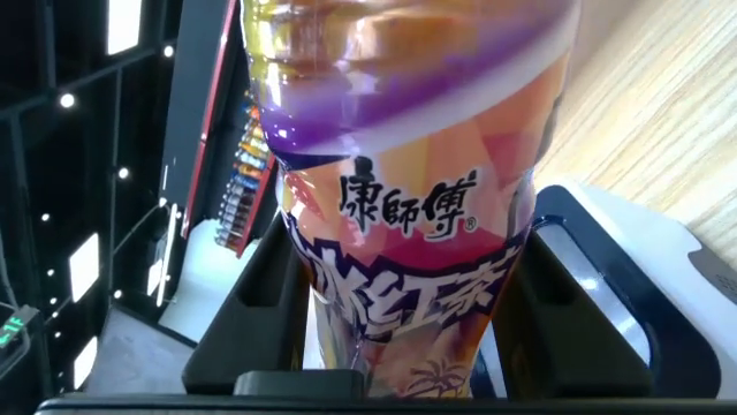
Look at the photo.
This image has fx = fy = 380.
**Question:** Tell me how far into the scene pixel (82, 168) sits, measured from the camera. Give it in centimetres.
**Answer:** 297.6 cm

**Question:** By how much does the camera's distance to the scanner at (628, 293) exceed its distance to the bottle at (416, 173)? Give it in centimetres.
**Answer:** 6.2 cm

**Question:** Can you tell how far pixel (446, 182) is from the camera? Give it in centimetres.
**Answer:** 6.5 cm

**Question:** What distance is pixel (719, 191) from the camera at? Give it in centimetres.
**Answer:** 17.2 cm

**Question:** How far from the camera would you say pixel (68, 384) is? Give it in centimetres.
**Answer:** 360.5 cm

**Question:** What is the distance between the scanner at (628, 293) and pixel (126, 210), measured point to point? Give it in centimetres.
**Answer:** 419.4 cm

